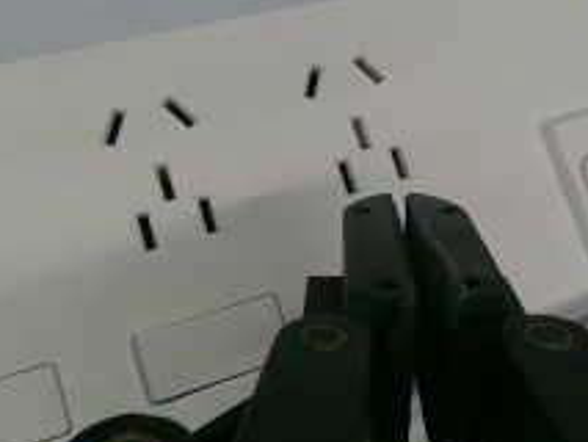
In the depth comparison of point (556, 117) and point (37, 379), the closer one is point (37, 379).
From the viewpoint of this photo, the power strip at (191, 117) is 13.3 cm away.
In this photo, of point (495, 70) and point (575, 396), the one closer to the camera is point (575, 396).
Weighing point (462, 227) against point (285, 78) for camera distance, the nearer is point (462, 227).
Measured from the camera, point (561, 20) is 14.6 cm away.
